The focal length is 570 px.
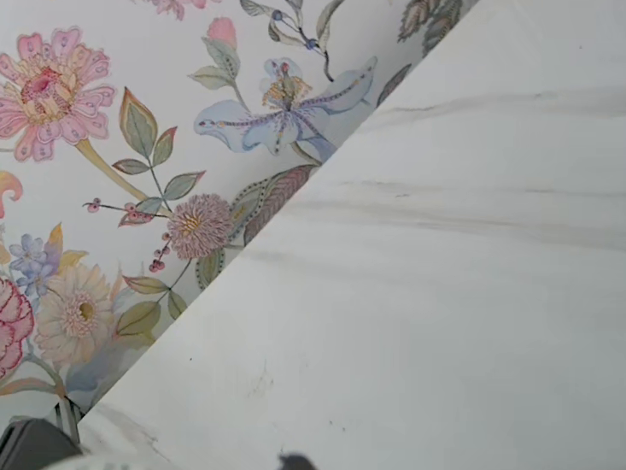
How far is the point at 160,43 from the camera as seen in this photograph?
25.04 inches

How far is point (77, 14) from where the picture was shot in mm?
573

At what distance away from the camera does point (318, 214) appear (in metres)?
0.684

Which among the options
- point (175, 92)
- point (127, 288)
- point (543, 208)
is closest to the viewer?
point (543, 208)

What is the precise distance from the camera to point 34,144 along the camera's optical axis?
60.1 cm

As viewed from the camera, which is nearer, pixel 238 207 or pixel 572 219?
pixel 572 219

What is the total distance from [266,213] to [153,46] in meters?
0.268

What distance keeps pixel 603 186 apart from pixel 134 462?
0.506 m

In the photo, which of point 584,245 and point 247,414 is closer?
point 584,245

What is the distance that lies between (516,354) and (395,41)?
17.32 inches

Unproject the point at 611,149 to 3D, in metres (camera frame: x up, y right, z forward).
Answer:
(0.066, 0.215, 0.544)

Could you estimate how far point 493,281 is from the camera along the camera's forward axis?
52.7 centimetres

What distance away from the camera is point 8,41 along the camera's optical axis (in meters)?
0.545

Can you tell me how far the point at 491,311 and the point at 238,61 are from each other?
0.375 metres

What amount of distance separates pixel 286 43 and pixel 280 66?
0.027m

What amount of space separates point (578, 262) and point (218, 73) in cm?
39.7

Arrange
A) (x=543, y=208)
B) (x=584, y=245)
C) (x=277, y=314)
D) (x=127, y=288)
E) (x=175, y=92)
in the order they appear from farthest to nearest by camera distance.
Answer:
(x=127, y=288), (x=175, y=92), (x=277, y=314), (x=543, y=208), (x=584, y=245)

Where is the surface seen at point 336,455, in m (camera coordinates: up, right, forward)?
(-0.161, 0.010, 0.506)

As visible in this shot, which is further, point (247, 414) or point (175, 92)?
point (175, 92)

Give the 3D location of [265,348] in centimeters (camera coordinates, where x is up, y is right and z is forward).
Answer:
(-10.5, -5.3, 60.8)

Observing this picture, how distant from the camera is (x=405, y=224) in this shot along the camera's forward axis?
60.8cm

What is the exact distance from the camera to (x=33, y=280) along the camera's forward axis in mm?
664

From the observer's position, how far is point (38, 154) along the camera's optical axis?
609mm
